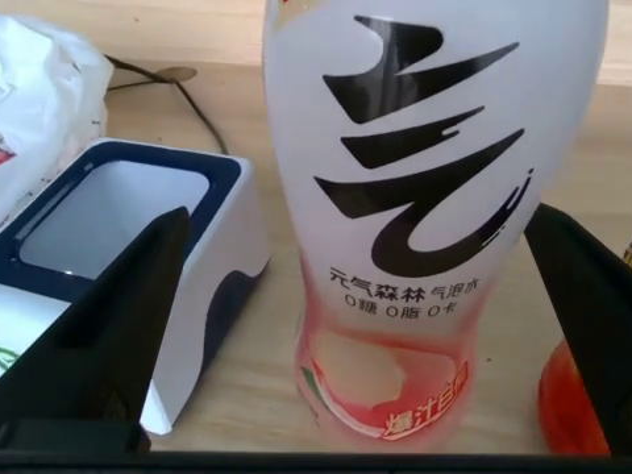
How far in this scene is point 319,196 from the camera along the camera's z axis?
8.6 centimetres

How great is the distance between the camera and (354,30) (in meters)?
0.07

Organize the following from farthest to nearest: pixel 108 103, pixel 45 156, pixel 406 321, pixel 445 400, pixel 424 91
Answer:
1. pixel 108 103
2. pixel 45 156
3. pixel 445 400
4. pixel 406 321
5. pixel 424 91

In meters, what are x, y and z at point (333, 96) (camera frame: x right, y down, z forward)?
(0.003, -0.023, 0.071)

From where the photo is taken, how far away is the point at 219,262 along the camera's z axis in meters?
0.19

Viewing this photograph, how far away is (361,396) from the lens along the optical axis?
0.13m

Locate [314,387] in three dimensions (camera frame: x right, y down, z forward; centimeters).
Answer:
(-0.1, 5.0, 14.5)

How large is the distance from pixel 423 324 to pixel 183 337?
104mm

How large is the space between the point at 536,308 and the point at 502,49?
7.51 inches

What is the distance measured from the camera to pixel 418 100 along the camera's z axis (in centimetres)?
6.7

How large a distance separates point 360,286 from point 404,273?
0.01 meters

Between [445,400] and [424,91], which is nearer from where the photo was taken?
[424,91]

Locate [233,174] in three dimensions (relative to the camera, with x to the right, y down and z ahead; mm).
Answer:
(-39, -29, 206)

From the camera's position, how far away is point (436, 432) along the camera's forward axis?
143 millimetres

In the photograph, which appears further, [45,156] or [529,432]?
[45,156]

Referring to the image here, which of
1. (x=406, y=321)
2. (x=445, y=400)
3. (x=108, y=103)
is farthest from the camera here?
(x=108, y=103)

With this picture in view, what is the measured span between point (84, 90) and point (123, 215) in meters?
0.17

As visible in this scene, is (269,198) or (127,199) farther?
(269,198)

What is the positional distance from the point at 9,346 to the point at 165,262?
0.12 m

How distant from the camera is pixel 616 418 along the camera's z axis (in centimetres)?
8.4

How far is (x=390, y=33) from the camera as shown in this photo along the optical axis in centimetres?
6.3

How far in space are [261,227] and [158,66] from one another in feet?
1.18

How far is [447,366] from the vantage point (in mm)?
125
